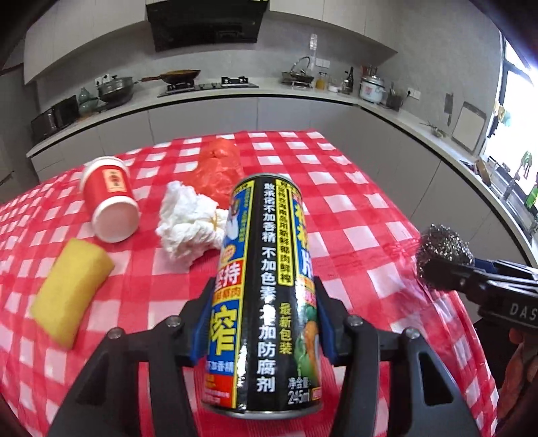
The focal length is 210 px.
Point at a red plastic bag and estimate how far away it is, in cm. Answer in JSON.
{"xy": [220, 171], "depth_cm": 20.9}
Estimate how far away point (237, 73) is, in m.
1.49
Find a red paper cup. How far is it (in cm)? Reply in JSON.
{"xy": [109, 198], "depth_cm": 15.7}
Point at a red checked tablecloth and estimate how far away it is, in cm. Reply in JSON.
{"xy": [353, 208], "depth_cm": 23.7}
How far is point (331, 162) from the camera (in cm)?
31.9
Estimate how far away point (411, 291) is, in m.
0.16
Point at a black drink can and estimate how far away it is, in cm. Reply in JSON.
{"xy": [266, 269], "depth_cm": 8.9}
